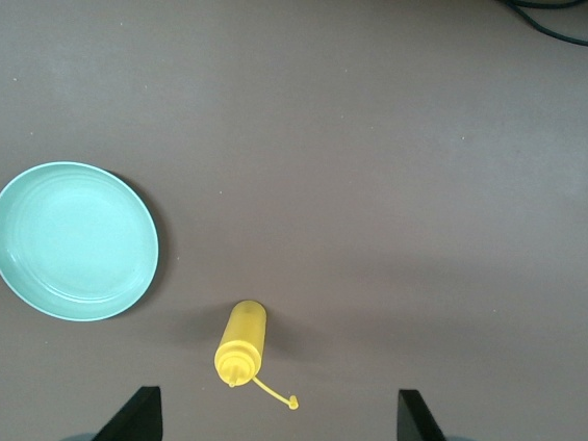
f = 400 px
Prompt: Lateral offset, tool tip to the yellow mustard bottle seen at 238,356?
Response: Left: 5.8cm

Prompt: Is the yellow mustard bottle seen at 238,356 beyond where the jaws end up after a 34cm advance along their pointing direction? (yes/no)
Response: No

